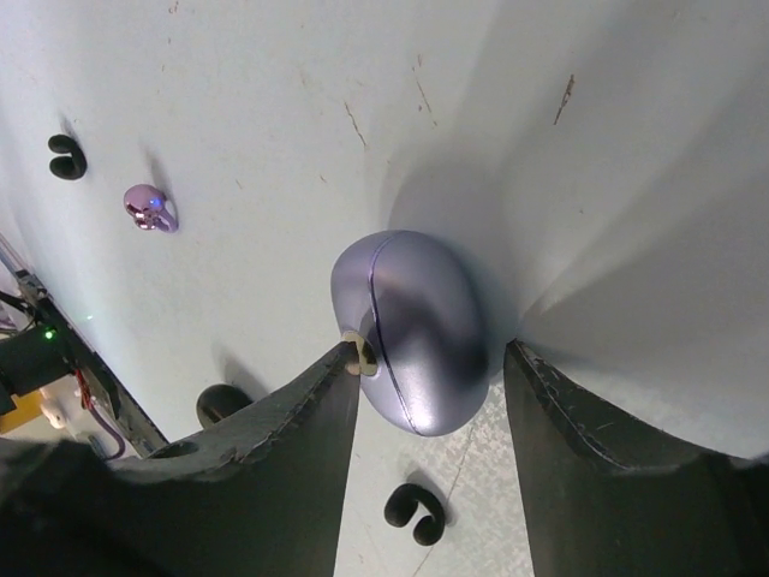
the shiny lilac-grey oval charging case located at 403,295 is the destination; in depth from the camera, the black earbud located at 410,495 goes closer
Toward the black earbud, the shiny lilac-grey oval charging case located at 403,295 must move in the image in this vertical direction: down.
